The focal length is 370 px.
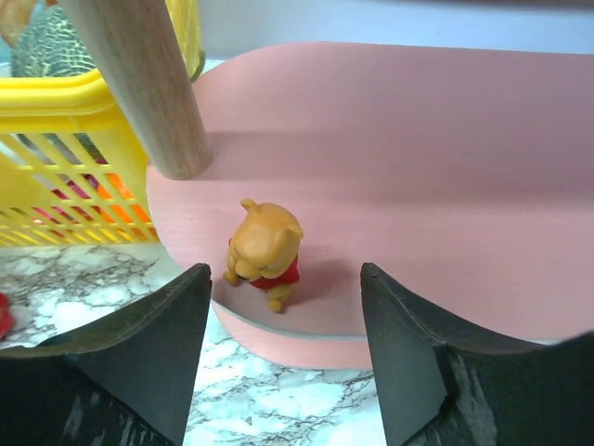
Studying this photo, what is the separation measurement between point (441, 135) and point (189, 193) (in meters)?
0.14

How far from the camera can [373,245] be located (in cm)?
17.0

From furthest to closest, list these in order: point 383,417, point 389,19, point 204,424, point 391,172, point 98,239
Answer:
point 389,19, point 98,239, point 204,424, point 391,172, point 383,417

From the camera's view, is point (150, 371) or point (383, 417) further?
point (383, 417)

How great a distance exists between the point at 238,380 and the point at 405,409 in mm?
264

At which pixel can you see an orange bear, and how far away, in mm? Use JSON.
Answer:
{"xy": [264, 254], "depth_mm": 121}

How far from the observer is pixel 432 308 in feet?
0.31

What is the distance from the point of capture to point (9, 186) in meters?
0.23

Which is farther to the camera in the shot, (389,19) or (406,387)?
(389,19)

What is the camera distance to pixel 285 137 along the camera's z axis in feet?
0.64

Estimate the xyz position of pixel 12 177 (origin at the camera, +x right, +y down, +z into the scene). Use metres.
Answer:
(-0.178, -0.030, 0.224)

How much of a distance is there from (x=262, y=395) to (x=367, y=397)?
3.65 inches

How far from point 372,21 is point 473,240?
391 millimetres

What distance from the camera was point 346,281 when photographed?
0.16 m

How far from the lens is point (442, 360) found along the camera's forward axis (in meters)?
0.07

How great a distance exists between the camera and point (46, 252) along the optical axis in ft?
1.20

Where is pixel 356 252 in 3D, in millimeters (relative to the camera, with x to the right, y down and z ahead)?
(26, 13, 169)

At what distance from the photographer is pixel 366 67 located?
0.719 ft
